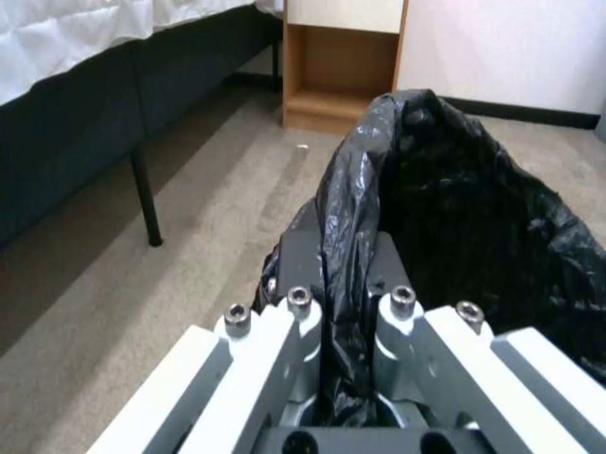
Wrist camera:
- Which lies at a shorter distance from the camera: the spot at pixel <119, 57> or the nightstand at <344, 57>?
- It looks like the spot at pixel <119, 57> is nearer.
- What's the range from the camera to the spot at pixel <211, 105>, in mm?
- Looks like 1319 mm.
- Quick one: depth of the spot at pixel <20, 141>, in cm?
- Around 36.7 cm.
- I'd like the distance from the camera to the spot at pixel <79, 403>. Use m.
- Maybe 0.454 m.
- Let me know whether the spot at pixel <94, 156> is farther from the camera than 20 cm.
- yep
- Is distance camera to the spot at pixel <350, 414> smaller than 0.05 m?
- nope
